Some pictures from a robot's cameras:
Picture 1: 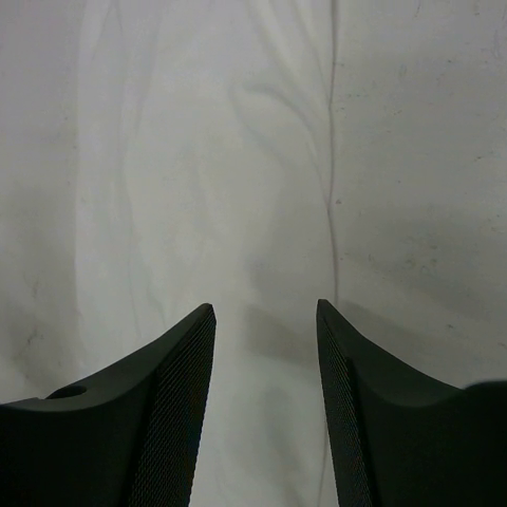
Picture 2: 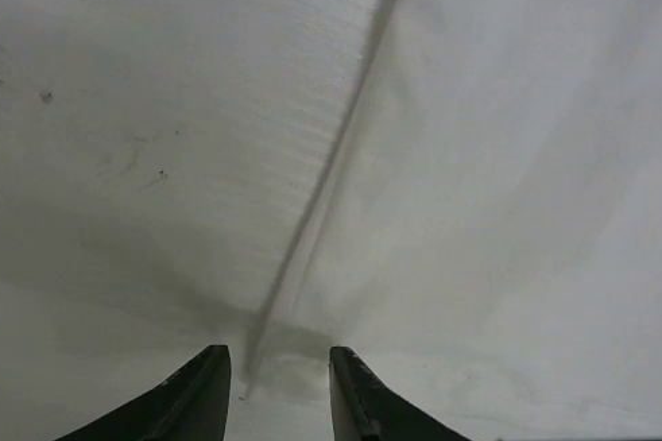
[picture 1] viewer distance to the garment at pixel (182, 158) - 21.9 cm
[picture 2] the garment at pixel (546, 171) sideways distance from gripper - right: 7.9 cm
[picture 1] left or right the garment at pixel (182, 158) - left
